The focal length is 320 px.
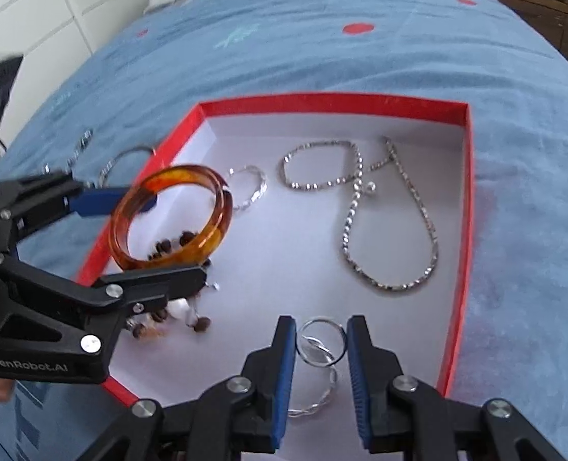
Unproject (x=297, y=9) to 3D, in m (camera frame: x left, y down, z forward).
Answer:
(-0.011, -0.402, 0.467)

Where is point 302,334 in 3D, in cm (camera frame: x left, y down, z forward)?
(-0.8, 5.0, 14.5)

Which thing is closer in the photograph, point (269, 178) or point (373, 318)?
point (373, 318)

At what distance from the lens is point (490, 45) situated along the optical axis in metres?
0.267

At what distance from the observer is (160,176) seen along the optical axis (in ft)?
0.599

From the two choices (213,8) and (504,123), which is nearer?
(504,123)

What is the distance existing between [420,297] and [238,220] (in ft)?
0.388

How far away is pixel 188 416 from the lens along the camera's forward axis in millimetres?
69

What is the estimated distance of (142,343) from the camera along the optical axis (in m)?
0.165

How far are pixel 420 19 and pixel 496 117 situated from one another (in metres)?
0.277

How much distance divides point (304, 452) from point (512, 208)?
16.7 centimetres

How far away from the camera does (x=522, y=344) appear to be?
10.3cm

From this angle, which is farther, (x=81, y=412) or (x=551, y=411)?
(x=81, y=412)

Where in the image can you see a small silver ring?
[321,342]

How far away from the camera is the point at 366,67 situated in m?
0.267

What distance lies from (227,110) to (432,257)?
18.3 centimetres

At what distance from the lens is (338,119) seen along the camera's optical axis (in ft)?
0.659

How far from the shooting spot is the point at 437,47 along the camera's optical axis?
0.273m
